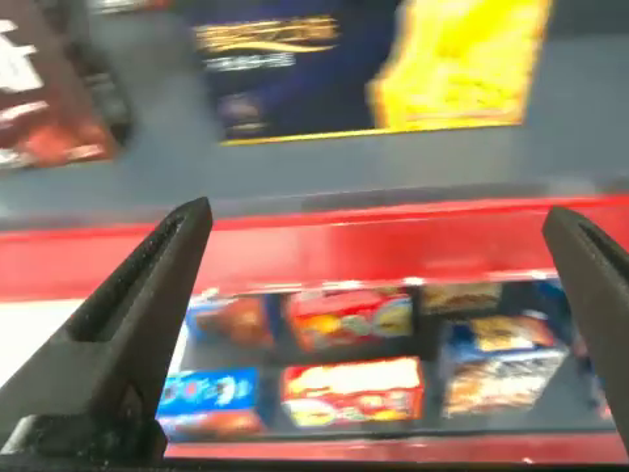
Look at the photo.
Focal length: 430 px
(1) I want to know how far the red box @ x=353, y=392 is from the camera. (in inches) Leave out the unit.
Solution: 17.8
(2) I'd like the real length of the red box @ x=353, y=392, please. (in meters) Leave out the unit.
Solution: 0.149
